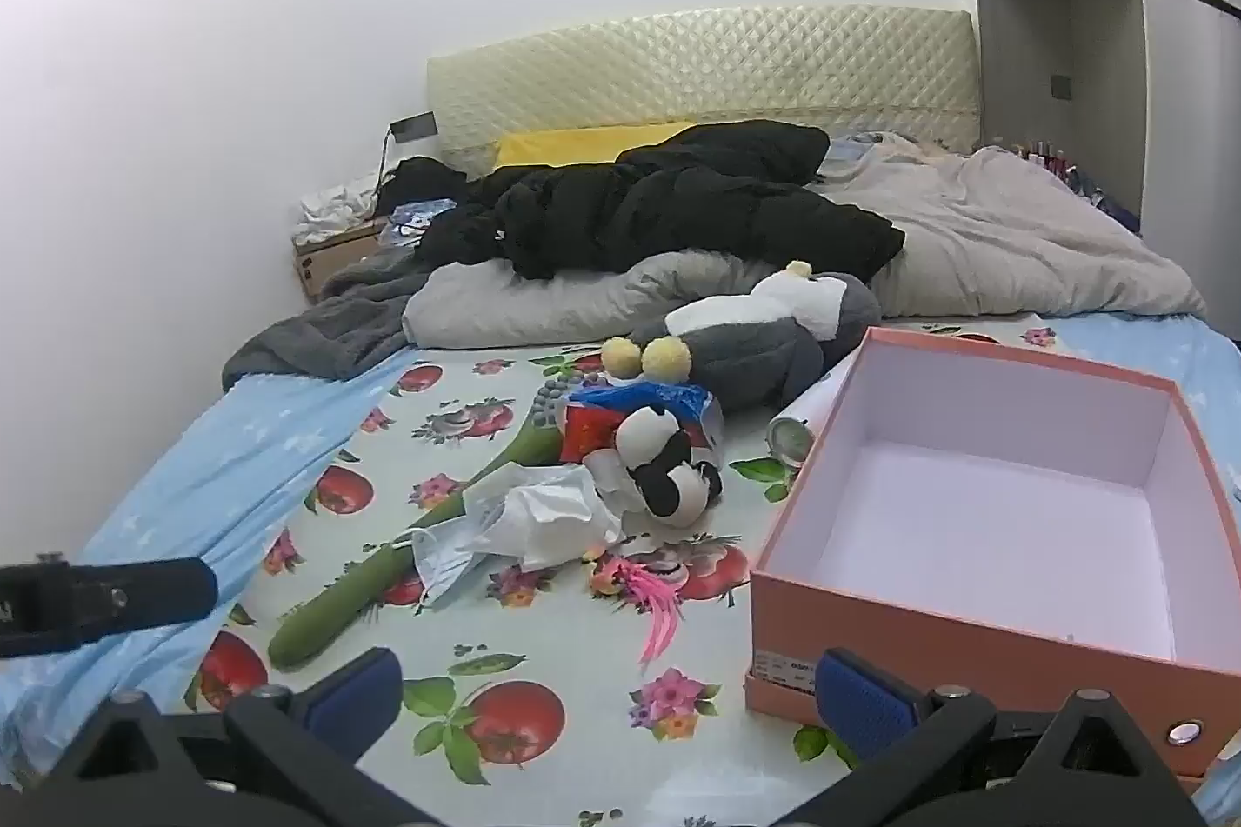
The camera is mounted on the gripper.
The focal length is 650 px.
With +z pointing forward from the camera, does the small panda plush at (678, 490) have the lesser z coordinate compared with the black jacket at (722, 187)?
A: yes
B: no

A

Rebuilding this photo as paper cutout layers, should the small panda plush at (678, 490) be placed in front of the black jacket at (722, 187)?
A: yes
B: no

A

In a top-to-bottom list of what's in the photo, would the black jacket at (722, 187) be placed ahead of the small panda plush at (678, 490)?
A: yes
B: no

A

